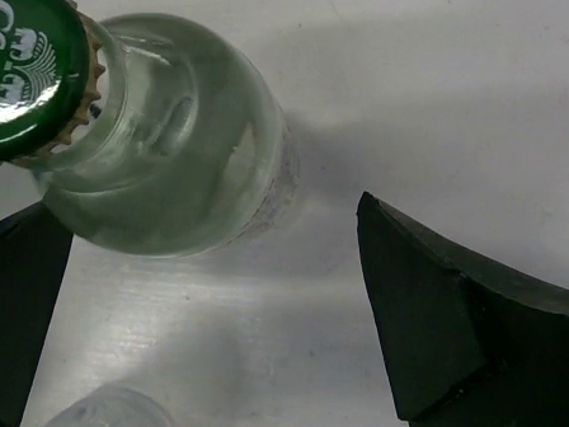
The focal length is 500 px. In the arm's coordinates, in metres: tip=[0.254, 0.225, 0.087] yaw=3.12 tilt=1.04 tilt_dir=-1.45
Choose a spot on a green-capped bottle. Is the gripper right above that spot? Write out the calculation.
Green-capped bottle: pixel (158, 151)
Spot straight below the gripper: (213, 210)
Error right in the image ≈ 0.005 m (as if seen from straight overhead; perspective puts the point's pixel left of the landing spot)
Error up in the image ≈ 0.010 m
Image right, in the arm's axes = (cos(yaw), sin(yaw)) = (cos(3.12), sin(3.12)) = (-1.000, 0.022)
Image up, in the arm's axes = (-sin(yaw), cos(yaw)) = (-0.022, -1.000)
Move = error right × image right + error up × image up = 0.005 × (-1.000, 0.022) + 0.010 × (-0.022, -1.000) = (-0.005, -0.010) m
Target = tip + move = (0.254, 0.225) + (-0.005, -0.010) = (0.249, 0.215) m
Distance to move = √((-0.005)² + (-0.010)²) = 0.011 m
Lined up (within 0.02 m)? 0.011 < 0.02, so yes
